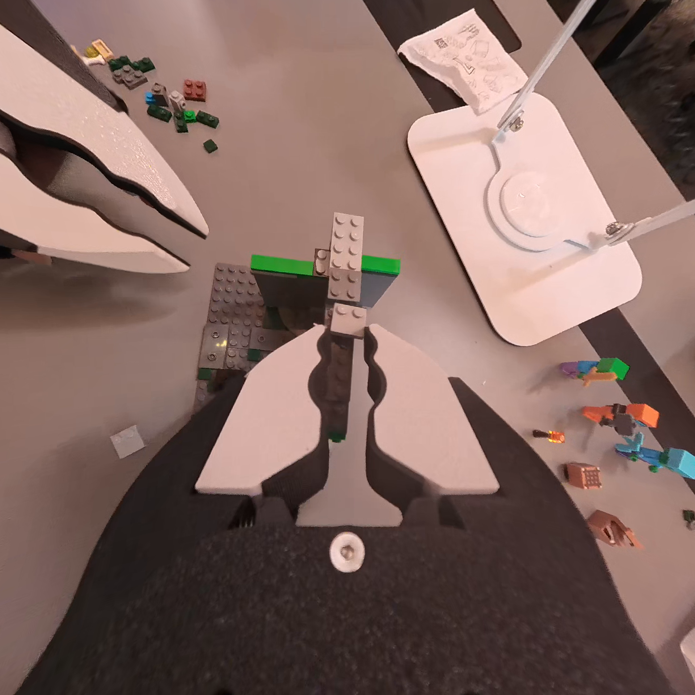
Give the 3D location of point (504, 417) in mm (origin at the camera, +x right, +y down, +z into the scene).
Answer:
(127, 57, 237)

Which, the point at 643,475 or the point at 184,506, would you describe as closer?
the point at 184,506

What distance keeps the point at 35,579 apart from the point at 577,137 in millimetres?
561

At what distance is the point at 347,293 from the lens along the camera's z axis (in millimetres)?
143

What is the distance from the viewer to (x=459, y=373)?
0.779 ft

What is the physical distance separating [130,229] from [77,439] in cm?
15.2

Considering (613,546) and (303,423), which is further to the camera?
(613,546)

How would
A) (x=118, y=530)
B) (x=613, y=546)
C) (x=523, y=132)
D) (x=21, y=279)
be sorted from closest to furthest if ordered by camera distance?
(x=118, y=530) → (x=21, y=279) → (x=613, y=546) → (x=523, y=132)

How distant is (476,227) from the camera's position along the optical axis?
0.256 metres

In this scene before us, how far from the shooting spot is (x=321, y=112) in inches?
10.11

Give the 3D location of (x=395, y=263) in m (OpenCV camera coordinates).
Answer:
(0.027, -0.047, 0.164)

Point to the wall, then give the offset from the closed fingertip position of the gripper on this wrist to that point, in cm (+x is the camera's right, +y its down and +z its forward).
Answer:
[340,263], offset (-0.4, -3.4, 0.3)

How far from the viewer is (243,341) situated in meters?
0.213

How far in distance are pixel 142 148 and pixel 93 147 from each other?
0.018 meters

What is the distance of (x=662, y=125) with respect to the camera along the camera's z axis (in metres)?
1.298

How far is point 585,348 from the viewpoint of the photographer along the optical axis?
0.258 metres

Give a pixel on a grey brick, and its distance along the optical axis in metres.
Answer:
[348,319], 0.138 metres

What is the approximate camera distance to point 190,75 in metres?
0.244

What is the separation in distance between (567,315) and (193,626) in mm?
311
